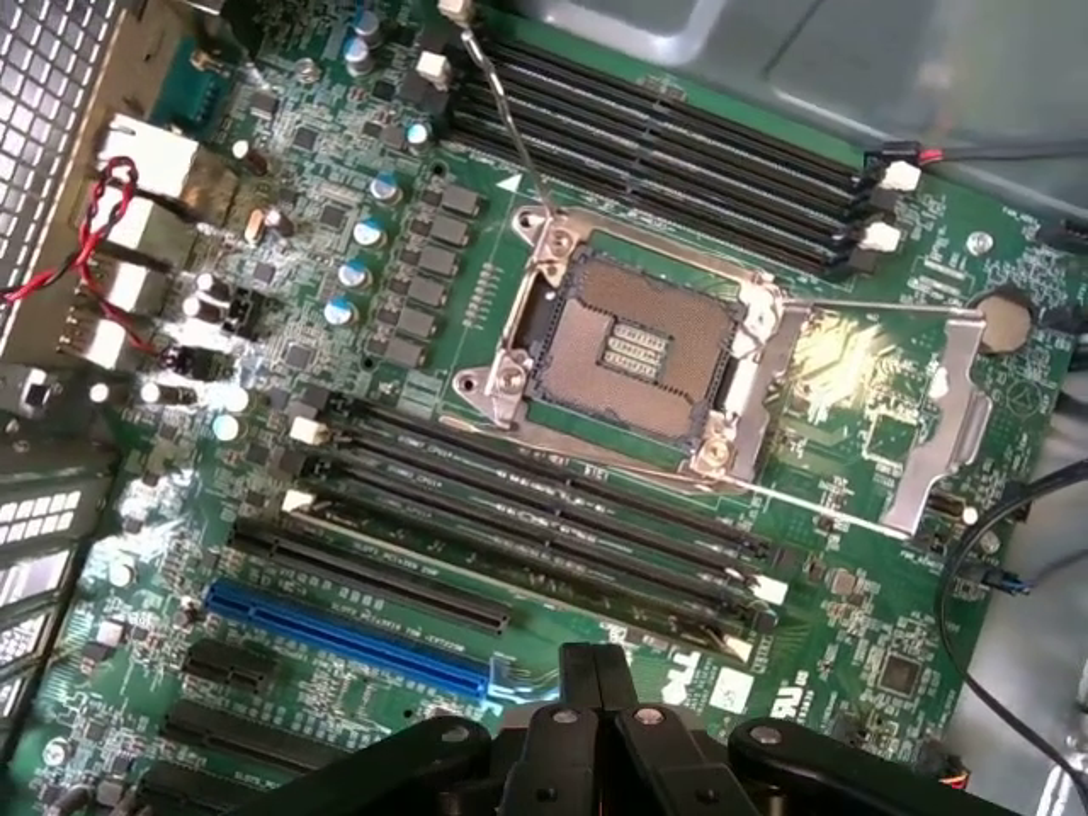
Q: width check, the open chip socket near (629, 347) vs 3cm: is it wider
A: Yes
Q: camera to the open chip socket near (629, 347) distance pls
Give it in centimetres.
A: 21.9cm
